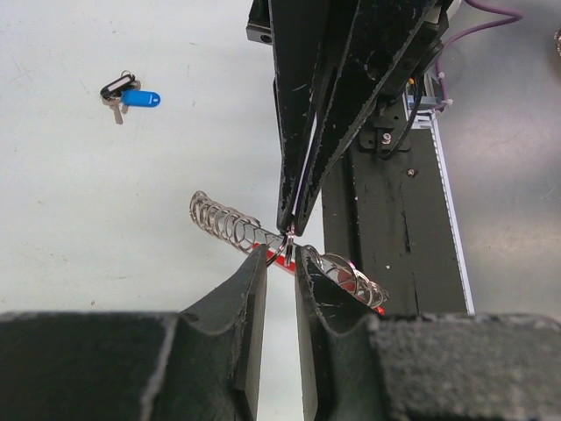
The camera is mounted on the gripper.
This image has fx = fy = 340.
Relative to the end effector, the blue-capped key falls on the left.
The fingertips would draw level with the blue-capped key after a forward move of 31.0 cm.
